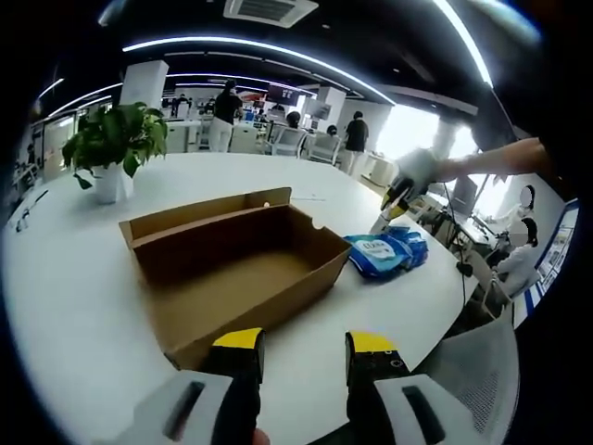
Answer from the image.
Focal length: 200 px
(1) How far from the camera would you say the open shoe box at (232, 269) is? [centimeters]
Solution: From the lens, the open shoe box at (232, 269) is about 31.7 cm away.
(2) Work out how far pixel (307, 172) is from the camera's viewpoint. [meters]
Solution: The estimated depth of pixel (307, 172) from the camera is 0.922 m.
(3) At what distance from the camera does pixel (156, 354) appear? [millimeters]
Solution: Seen from the camera, pixel (156, 354) lies at a depth of 161 mm.
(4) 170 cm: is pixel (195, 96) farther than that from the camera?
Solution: yes
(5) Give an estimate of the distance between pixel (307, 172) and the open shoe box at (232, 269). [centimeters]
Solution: The open shoe box at (232, 269) lies at a distance from pixel (307, 172) of about 72.7 cm.
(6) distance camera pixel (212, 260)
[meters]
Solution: Pixel (212, 260) has a depth from the camera of 0.305 m.
